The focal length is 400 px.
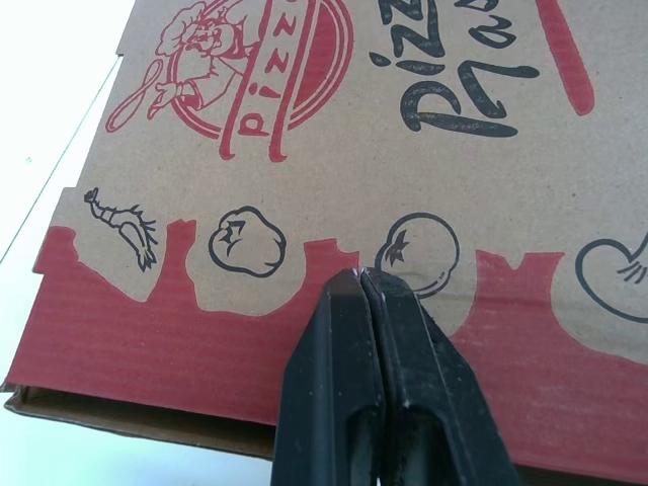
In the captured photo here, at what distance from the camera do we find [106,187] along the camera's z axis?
13.0 cm

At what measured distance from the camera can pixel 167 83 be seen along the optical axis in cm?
14.5

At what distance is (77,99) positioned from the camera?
0.730ft

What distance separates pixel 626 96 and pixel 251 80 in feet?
0.37

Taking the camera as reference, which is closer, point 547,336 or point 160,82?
point 547,336

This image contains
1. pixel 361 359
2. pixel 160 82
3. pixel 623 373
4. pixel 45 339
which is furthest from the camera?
pixel 160 82

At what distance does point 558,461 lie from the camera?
0.08 m

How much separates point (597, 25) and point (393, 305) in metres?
0.11

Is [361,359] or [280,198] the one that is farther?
[280,198]

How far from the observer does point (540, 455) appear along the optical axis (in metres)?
0.08

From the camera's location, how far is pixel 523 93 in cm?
11.4

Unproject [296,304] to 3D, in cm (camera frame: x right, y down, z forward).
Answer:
(-0.7, 1.6, 10.3)

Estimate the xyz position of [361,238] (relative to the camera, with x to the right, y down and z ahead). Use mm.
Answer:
(10, -1, 107)

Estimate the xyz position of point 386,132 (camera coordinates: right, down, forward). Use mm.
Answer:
(18, -32, 117)

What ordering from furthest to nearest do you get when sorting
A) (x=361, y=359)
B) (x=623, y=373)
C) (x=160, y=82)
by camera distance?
(x=160, y=82)
(x=623, y=373)
(x=361, y=359)

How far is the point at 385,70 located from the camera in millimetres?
126

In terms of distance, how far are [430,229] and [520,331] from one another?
0.03 meters

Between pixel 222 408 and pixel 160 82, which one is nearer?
pixel 222 408

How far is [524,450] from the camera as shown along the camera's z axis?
80 mm

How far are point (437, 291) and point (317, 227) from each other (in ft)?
0.12

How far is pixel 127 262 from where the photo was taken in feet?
0.39
